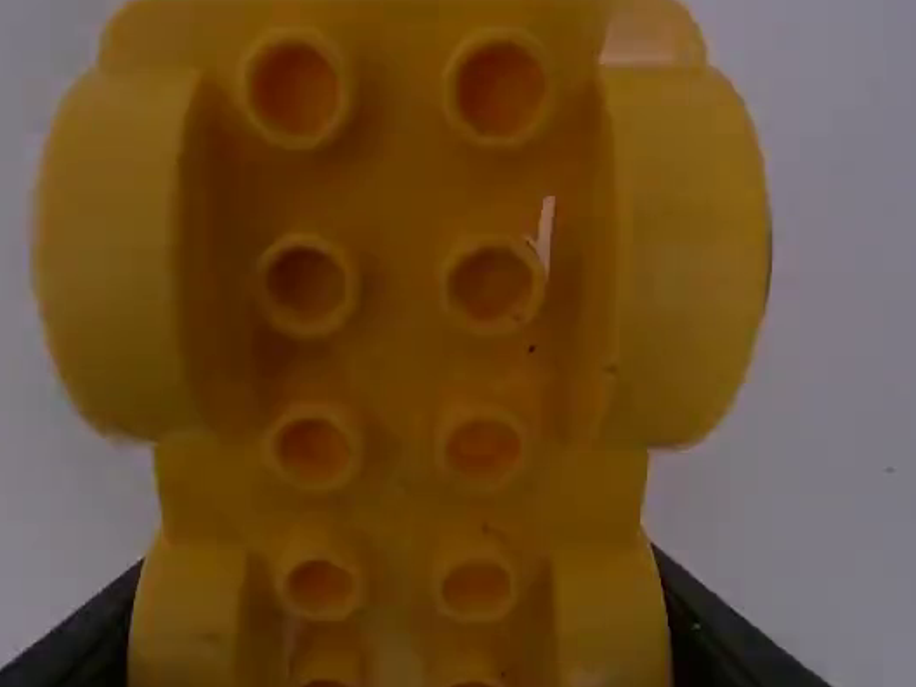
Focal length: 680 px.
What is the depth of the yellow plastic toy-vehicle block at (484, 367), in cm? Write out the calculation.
Physical size ≈ 5.8 cm
Edge pixels: (58, 367), (746, 367)
Apparent size = 746 − 58 = 688 px
Distance from the camera = focal length × physical size ÷ apparent size = 680 × 5.8 ÷ 688 = 5.7 cm
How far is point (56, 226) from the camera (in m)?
0.054
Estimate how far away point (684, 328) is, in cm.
5.3
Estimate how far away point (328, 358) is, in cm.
6.6
